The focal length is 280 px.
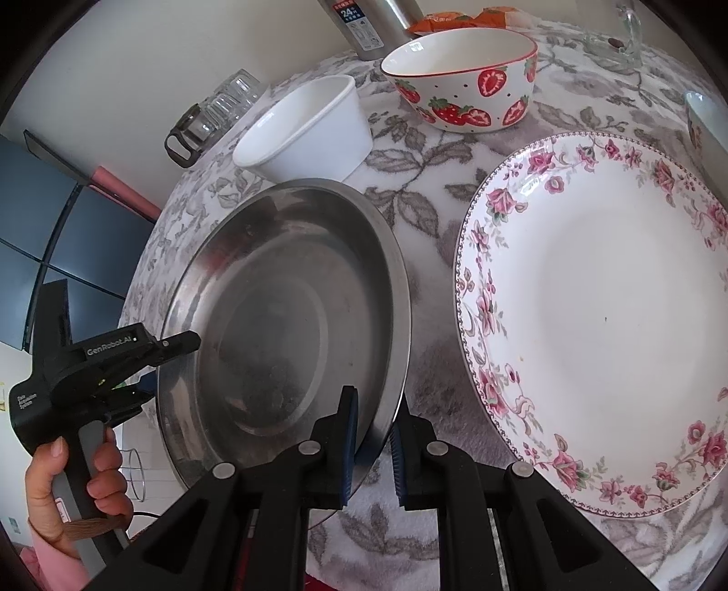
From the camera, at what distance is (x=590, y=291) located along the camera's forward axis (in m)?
0.097

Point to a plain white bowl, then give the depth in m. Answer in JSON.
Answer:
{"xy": [309, 132], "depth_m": 0.144}

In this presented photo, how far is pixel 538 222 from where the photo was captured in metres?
0.115

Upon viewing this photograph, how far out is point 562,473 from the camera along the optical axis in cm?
7.1

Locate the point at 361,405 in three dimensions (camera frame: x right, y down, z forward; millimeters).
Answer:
(-4, 42, 136)

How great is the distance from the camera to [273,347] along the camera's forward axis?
0.590 ft

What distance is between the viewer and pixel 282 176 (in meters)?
0.172

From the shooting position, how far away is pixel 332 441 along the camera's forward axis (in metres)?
0.084

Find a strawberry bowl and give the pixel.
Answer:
[460,77]

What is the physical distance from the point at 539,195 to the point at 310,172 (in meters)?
0.149

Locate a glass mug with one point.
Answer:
[624, 32]

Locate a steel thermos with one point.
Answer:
[359, 22]

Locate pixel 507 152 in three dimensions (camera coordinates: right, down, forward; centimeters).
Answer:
(8.9, -10.8, 14.0)

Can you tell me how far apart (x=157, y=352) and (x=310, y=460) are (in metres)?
0.166

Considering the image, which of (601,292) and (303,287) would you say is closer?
(601,292)

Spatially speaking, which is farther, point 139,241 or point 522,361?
point 139,241

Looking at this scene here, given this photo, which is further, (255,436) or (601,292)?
(255,436)

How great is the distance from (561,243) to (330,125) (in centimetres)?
15.4

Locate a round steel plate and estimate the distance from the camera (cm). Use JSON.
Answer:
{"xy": [282, 309], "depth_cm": 18.5}

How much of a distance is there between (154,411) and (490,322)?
351mm

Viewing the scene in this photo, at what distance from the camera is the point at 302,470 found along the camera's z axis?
2.69 inches

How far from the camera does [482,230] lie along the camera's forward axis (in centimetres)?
11.3
